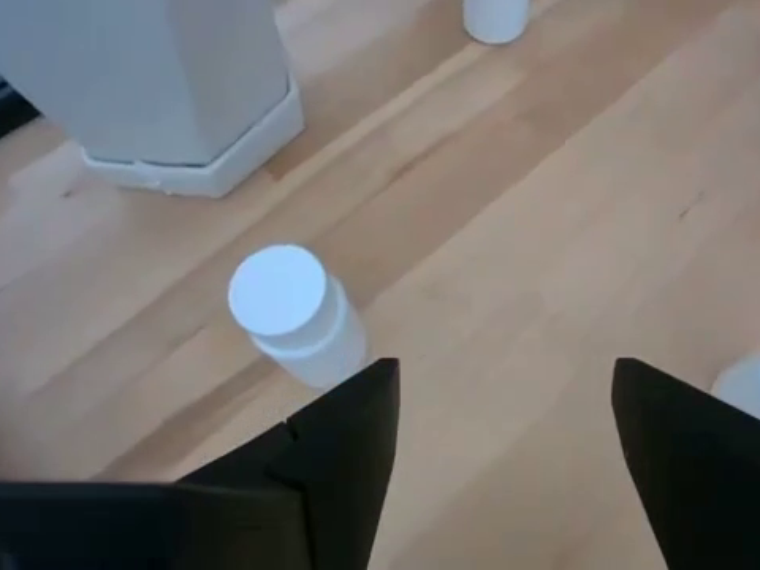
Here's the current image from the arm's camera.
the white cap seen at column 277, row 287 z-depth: 17.6cm.
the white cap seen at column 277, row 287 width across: 3.3cm.
